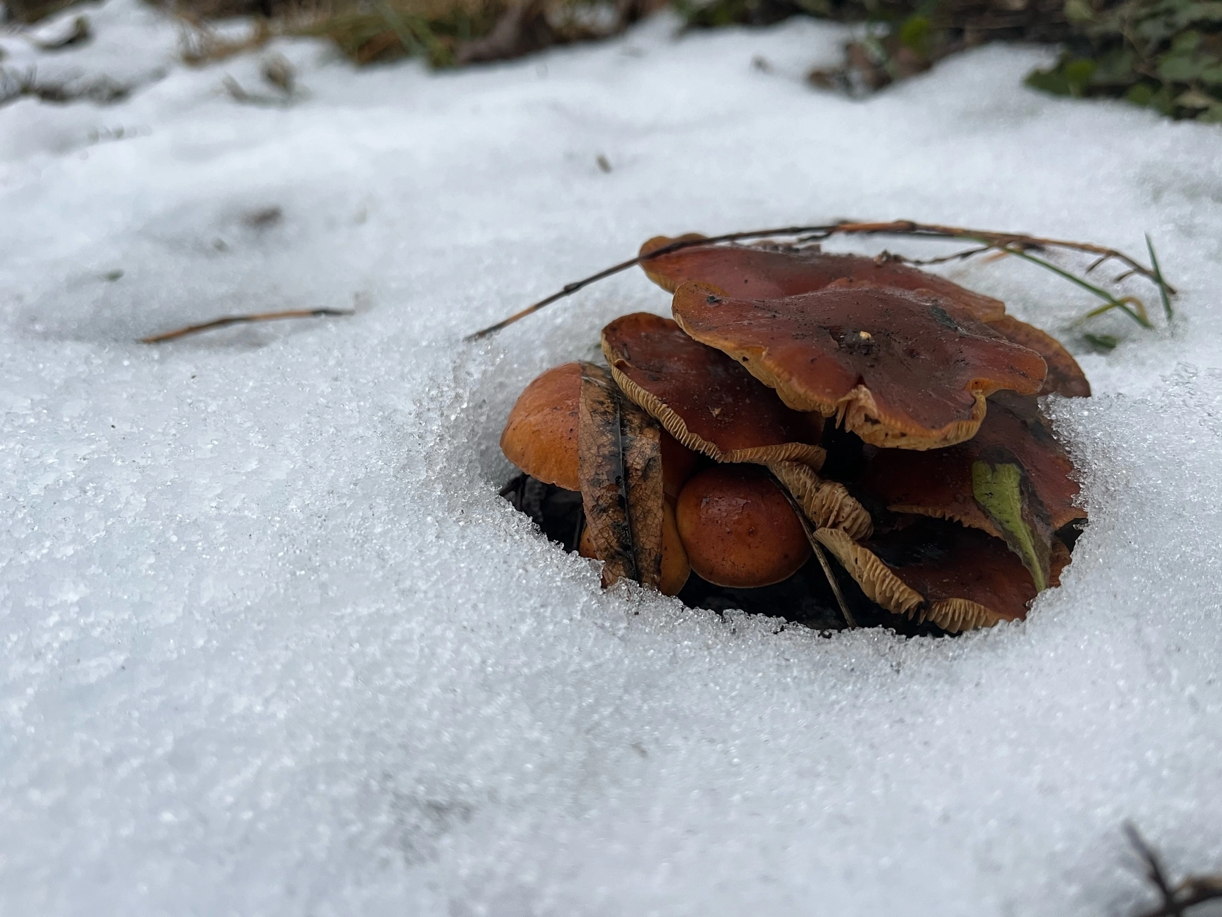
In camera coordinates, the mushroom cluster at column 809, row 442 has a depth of 15.5 centimetres.
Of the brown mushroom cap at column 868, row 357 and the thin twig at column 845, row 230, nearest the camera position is the brown mushroom cap.
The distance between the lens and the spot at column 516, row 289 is 20.0 centimetres.
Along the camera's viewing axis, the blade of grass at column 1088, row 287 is 18.1 centimetres out.
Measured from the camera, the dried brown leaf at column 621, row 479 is 14.9 centimetres away.
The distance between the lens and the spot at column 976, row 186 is 23.1 centimetres.
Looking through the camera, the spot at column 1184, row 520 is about 14.6 centimetres away.
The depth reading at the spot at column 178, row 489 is 14.9 centimetres.
